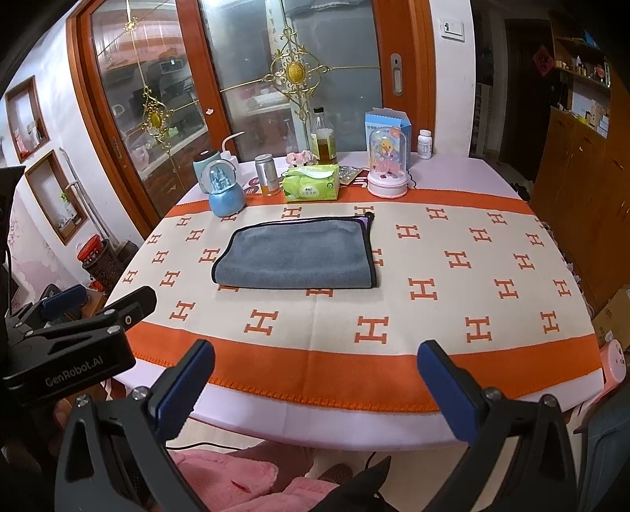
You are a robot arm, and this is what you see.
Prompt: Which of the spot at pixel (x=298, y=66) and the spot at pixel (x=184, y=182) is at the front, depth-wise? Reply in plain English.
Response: The spot at pixel (x=298, y=66) is closer to the camera.

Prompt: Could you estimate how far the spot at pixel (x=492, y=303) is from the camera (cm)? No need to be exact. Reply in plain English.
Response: I'd say 33 centimetres.

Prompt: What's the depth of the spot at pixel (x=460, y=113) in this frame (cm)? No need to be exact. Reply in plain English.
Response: Roughly 63 centimetres.

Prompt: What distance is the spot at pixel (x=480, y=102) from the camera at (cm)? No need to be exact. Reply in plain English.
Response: Estimated at 193 centimetres.

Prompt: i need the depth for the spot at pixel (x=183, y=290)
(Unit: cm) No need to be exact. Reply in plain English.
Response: Depth: 45 centimetres.

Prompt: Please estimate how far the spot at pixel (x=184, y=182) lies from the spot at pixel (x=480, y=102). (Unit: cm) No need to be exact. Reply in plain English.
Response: They're about 333 centimetres apart.

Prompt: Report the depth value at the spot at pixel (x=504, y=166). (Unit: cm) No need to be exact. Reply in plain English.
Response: About 233 centimetres.

